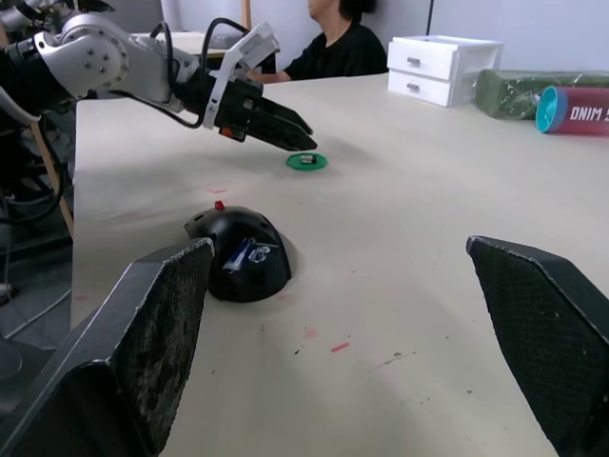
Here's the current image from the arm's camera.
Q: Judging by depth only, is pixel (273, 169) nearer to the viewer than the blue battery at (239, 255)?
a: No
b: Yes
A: a
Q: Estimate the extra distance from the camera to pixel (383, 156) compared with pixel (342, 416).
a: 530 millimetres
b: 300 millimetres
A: b
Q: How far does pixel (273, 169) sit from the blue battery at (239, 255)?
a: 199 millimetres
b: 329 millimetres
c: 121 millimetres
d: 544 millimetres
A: a
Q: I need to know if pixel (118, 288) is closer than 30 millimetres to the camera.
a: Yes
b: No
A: b
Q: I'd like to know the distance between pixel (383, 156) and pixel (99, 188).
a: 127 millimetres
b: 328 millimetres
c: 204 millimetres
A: b
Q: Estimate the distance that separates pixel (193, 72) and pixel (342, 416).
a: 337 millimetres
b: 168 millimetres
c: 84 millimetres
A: a
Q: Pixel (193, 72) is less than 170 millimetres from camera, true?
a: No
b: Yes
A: a
